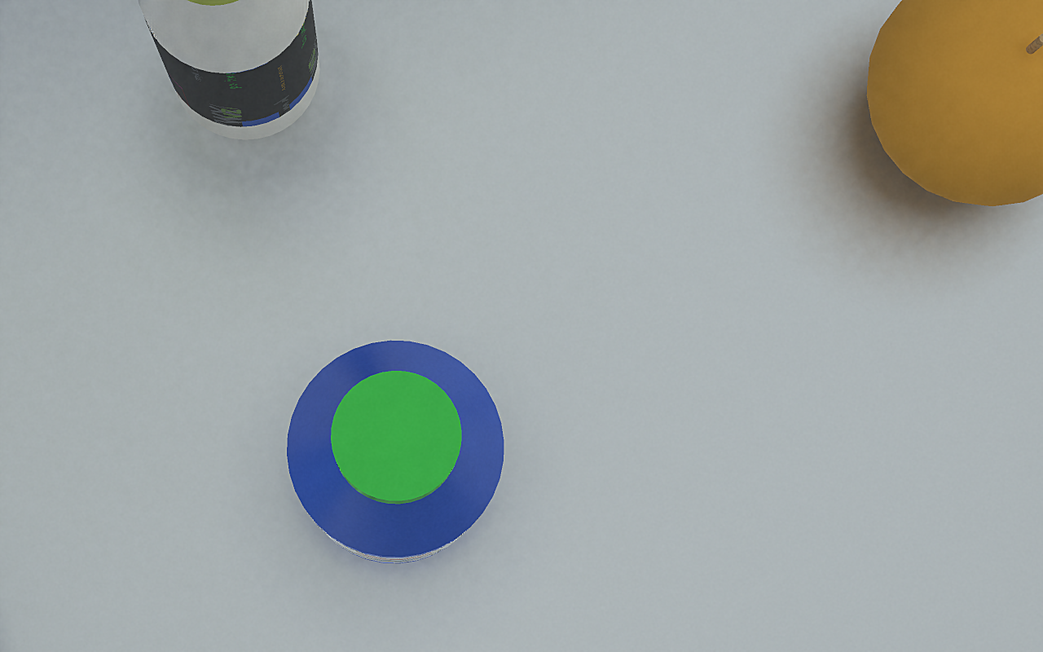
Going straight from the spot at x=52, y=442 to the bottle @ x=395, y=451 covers 15 centimeters.
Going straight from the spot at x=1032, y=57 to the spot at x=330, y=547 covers 24 centimeters.
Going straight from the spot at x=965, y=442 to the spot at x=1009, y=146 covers 9 centimeters.
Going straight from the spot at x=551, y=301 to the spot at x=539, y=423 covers 4 centimeters.
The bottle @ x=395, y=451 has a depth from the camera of 41 centimeters.
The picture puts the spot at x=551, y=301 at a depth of 53 centimeters.
